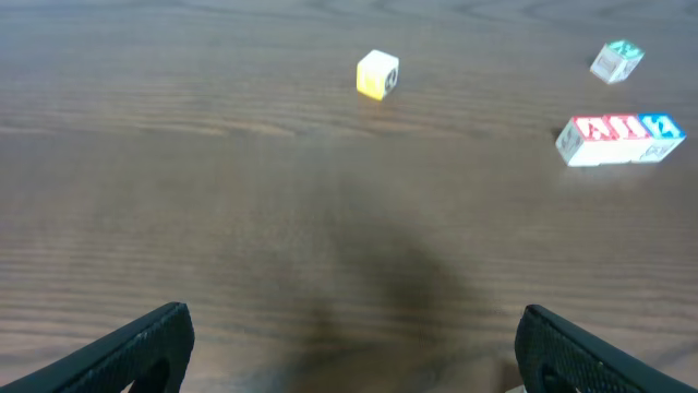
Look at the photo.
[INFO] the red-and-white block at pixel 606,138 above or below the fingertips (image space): above
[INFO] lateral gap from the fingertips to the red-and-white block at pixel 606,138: 21.2 centimetres to the right
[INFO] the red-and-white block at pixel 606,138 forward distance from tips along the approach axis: 21.3 centimetres
